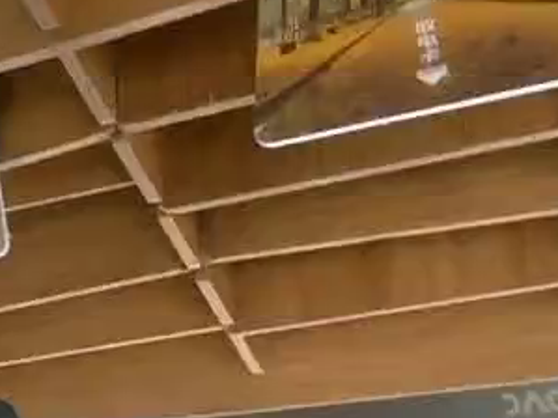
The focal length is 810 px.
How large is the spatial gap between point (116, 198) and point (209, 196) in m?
0.046

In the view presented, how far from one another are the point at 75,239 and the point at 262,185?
0.217 feet

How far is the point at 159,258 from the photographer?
213mm

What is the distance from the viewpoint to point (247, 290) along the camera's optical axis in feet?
0.748

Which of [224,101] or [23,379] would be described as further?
[23,379]

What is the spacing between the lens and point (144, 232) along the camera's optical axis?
0.716 ft

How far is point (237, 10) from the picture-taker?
17.9 centimetres

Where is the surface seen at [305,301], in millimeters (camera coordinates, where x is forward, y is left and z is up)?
(223, -6, -25)

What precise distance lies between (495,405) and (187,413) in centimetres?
15.5

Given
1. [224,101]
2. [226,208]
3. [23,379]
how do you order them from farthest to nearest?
[23,379], [226,208], [224,101]

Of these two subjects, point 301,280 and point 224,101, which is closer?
point 224,101

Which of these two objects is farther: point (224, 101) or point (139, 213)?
point (139, 213)

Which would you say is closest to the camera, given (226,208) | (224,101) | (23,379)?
(224,101)

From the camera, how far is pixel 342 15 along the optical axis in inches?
5.52

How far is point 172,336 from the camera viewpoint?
230 mm

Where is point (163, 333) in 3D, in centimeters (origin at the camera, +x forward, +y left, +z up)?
(22.9, 3.4, -3.6)

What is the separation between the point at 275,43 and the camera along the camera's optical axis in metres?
0.141

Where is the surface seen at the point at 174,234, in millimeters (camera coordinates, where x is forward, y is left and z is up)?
(198, 26, -6)

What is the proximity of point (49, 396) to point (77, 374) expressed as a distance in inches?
0.52

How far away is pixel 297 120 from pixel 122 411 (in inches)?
6.27

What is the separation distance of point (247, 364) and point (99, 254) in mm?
59

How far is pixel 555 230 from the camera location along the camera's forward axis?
215 millimetres

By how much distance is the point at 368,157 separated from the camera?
183 mm
